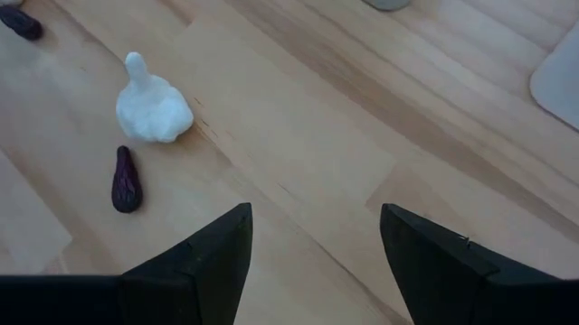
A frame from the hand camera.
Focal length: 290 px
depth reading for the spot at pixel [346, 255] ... 0.227 m.
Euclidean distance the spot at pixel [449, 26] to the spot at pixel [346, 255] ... 0.225 m.
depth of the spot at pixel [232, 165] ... 0.253 m.
